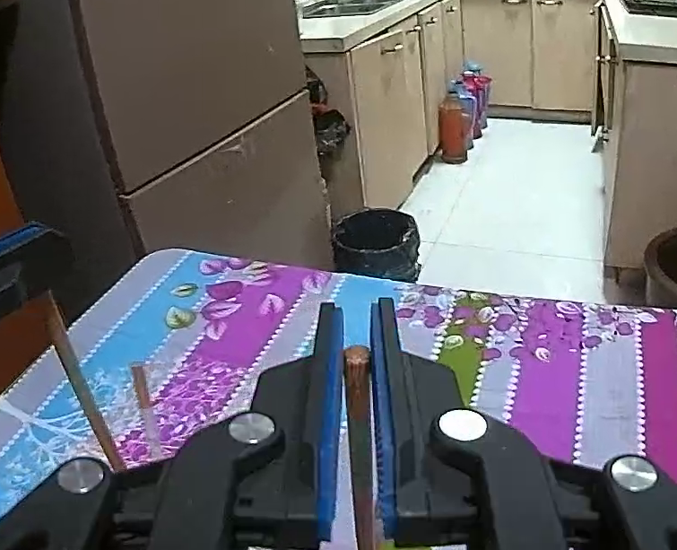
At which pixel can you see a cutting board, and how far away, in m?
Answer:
cutting board not visible
Between pixel (x=409, y=168) and pixel (x=325, y=234), how far is it?
Answer:
about 0.90 meters
Of pixel (x=645, y=10) and pixel (x=175, y=69), which lies nearer to the camera?
Answer:
pixel (x=175, y=69)
Does this frame include the flowered tablecloth? (yes/no)
Answer:
yes
